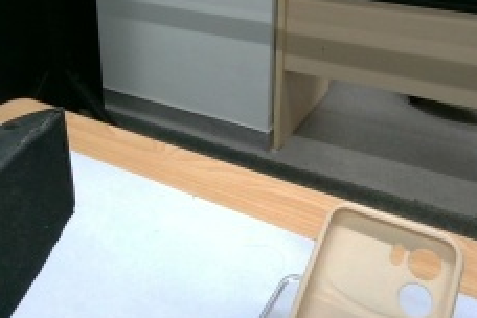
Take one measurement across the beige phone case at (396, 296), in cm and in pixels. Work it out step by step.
Real size ~ 8.1 cm
Endpoints: (305, 270), (452, 312)
Apparent size = sqrt((452 - 305)**2 + (312 - 270)**2) = 153 px
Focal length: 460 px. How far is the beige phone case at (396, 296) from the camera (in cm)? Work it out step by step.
Depth = focal length * real size / apparent size = 460 * 8.1 / 153 = 24.4 cm
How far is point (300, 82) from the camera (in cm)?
177.2
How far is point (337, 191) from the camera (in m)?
1.481
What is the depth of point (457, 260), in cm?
25.0
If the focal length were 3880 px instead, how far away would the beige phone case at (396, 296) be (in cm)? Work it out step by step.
Depth = focal length * real size / apparent size = 3880 * 8.1 / 153 = 205.4 cm
